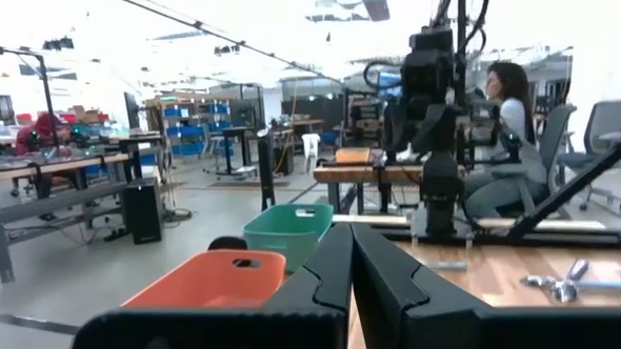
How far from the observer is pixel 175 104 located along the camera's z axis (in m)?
5.300

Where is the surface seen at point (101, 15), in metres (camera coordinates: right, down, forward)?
(-2.662, -2.035, 4.437)

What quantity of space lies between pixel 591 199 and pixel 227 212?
4.143 metres

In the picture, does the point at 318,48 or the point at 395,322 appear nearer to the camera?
the point at 395,322

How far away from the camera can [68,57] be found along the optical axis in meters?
4.443

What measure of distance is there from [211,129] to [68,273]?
331.3cm

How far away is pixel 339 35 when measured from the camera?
194.38 inches

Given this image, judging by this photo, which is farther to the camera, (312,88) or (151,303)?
(312,88)

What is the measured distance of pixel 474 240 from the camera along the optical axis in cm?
68.3

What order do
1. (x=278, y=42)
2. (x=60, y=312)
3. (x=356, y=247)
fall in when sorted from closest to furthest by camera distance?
(x=356, y=247) < (x=60, y=312) < (x=278, y=42)

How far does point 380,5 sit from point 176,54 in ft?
9.987

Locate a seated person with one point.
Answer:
(509,104)

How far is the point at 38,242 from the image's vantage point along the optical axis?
3.501 meters

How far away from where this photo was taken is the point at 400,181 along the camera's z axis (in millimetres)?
1657

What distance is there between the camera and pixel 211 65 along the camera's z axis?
5264 millimetres

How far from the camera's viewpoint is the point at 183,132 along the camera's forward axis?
557.7 cm

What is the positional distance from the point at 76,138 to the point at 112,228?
1.009 m

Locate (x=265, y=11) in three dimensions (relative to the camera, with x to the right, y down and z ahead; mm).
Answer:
(-596, -2199, 4623)
